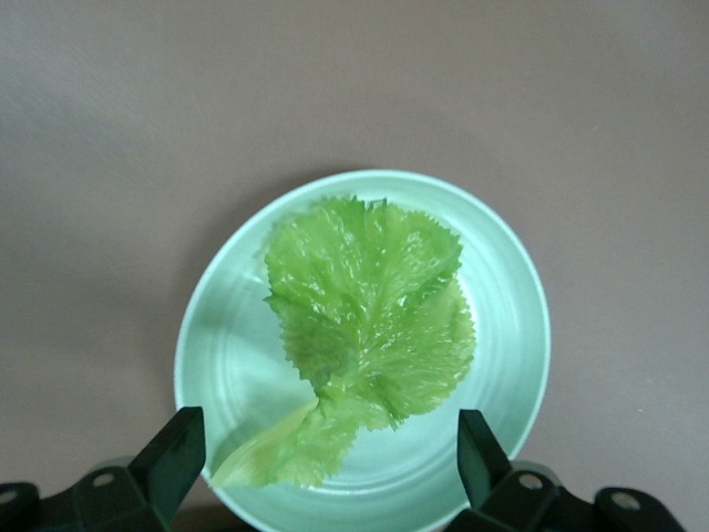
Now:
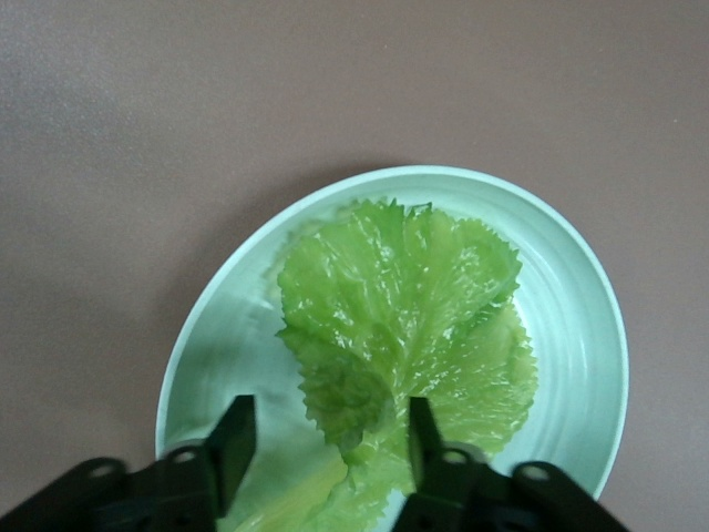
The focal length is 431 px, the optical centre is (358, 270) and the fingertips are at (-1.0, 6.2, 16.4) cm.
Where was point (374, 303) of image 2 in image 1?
[340, 276]
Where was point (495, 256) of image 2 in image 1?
[436, 240]
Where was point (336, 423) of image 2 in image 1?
[308, 364]
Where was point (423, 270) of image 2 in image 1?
[381, 252]
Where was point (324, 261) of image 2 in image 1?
[299, 244]
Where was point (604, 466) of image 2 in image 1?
[532, 408]
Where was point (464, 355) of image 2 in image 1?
[416, 319]
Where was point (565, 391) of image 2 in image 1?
[503, 351]
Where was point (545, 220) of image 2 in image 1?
[478, 211]
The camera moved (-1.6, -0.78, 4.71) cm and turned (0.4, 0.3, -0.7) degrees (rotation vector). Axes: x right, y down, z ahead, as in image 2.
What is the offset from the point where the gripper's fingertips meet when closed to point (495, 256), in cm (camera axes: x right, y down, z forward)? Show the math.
In image 1: (436, 240)
Lens distortion: small
Corrected for the turn = (436, 240) rotated by (-0.4, -0.3, 0.7) degrees = (434, 244)
Disparity in x = 434 - 495 = -61 px
Pixels from centre = 434 - 358 = 76 px
Depth = (focal length * move right - pixels from centre * move ahead) / disparity = (431 * (-1.6) - 76 * 4.71) / (-61) = (-689.6 - 357.96) / (-61) = -1047.56 / (-61) = 17.2 cm
Right of the camera = (x - centre x) * depth / focal length = (495 - 358) * 17.2 / 431 = 5.5 cm
Down from the camera = (y - centre y) * depth / focal length = (256 - 270) * 17.2 / 431 = -0.6 cm
From the fingertips = (right, down, depth) - fingertips = (5.5, -0.6, 17.2) - (-1.0, 6.2, 16.4) = (6.5, -6.8, 0.8) cm
Between the fingers? no
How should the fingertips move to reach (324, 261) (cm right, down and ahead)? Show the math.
In image 1: (299, 244)
Lens distortion: small
Corrected for the turn = (299, 244) rotated by (-0.4, -0.3, 0.7) degrees = (297, 246)
Disparity in x = 297 - 324 = -27 px
Pixels from centre = 297 - 358 = -61 px
Depth = (focal length * move right - pixels from centre * move ahead) / disparity = (431 * (-1.6) - (-61) * 4.71) / (-27) = (-689.6 - (-287.31)) / (-27) = -402.29 / (-27) = 14.9 cm
Right of the camera = (x - centre x) * depth / focal length = (324 - 358) * 14.9 / 431 = -1.2 cm
Down from the camera = (y - centre y) * depth / focal length = (261 - 270) * 14.9 / 431 = -0.3 cm
From the fingertips = (right, down, depth) - fingertips = (-1.2, -0.3, 14.9) - (-1.0, 6.2, 16.4) = (-0.2, -6.5, -1.5) cm
Between the fingers? no
